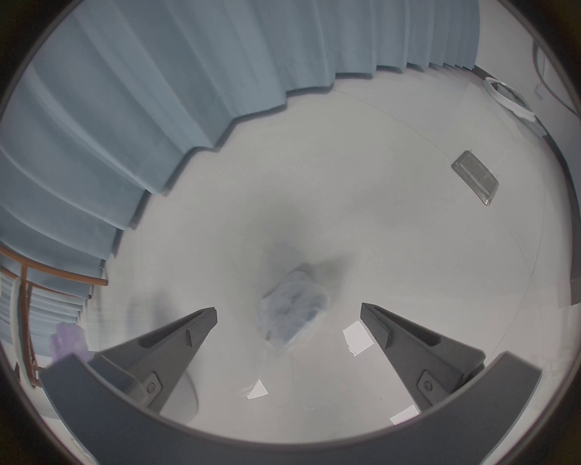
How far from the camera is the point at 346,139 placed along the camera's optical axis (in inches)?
11.05

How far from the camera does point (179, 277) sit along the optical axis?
0.27m

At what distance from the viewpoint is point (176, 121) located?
28.2 cm

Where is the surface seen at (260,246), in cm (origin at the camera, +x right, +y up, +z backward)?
(-4.8, -2.2, -25.0)

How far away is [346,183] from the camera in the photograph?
0.25 meters

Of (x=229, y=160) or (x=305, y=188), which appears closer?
(x=305, y=188)

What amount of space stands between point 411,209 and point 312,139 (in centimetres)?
23.8

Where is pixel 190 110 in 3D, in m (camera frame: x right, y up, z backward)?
(-0.223, 0.275, -0.254)

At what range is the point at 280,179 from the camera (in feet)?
0.94

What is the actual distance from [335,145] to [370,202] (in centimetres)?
14.4

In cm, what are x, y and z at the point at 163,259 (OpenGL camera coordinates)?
(-29.9, -6.2, -30.3)

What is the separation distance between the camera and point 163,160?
0.34 meters

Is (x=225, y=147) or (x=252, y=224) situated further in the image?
(x=225, y=147)

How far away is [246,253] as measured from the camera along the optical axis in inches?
9.96

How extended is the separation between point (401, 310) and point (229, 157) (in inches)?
17.98

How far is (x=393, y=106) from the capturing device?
0.28 meters

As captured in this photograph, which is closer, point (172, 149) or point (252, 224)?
point (252, 224)

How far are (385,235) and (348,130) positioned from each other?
0.792 feet

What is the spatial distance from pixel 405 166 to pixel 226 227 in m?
0.35

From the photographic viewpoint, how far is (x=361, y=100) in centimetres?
31.6

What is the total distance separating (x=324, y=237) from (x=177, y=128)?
17.92 inches
